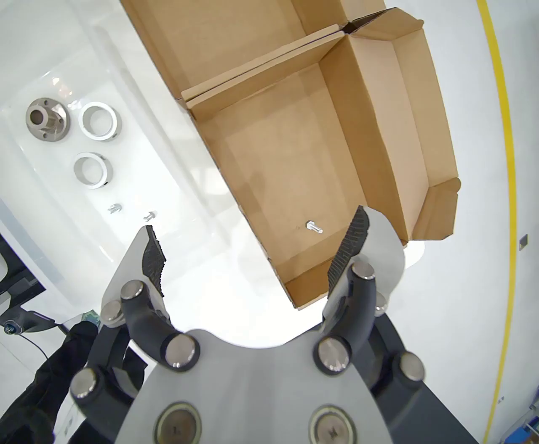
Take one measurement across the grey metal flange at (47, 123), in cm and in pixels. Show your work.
True size ≈ 5.5 cm
Opposite edges: (45, 141), (50, 98)
Size in the image = √((50 − 45)² + (141 − 98)²) = 43 px
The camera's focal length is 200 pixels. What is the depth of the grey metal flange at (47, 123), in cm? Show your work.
Distance from the camera = focal length × true size ÷ size in the image = 200 × 5.5 ÷ 43 = 25.6 cm
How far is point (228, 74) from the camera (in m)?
0.219
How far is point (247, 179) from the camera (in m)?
0.312
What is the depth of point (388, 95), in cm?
29.6
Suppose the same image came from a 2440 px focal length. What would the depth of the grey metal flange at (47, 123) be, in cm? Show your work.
Distance from the camera = focal length × true size ÷ size in the image = 2440 × 5.5 ÷ 43 = 312.1 cm
